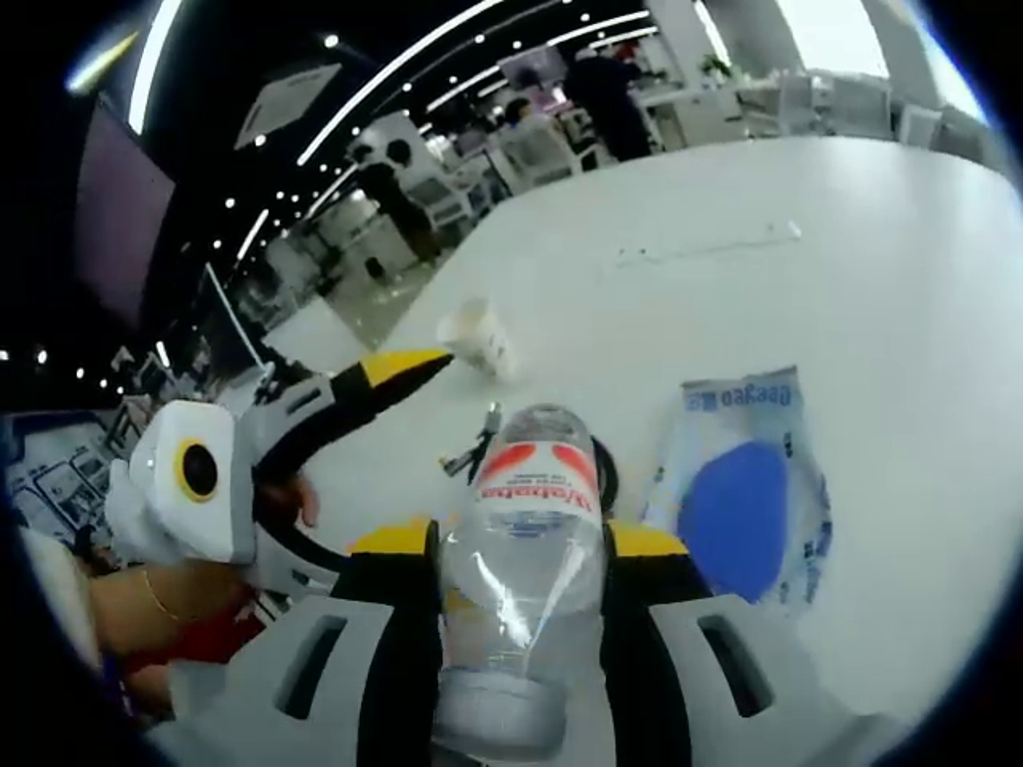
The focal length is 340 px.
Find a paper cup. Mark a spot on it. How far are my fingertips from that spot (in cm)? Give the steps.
Where the fingertips would meet: pixel (548, 514), depth ~ 12.8 cm
Paper cup: pixel (473, 334), depth ~ 34.3 cm
Forward = object depth - fingertip depth = 34.3 - 12.8 = 21.5 cm
Right of the fingertips ~ -5.8 cm
Down from the fingertips ~ -9.8 cm
Straight-line distance = sqrt(forward**2 + right**2 + down**2) = sqrt(21.5**2 + (-5.8)**2 + (-9.8)**2) = 24.3 cm
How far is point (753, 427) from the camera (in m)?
0.202
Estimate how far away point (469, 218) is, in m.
2.708
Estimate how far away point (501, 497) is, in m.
0.093
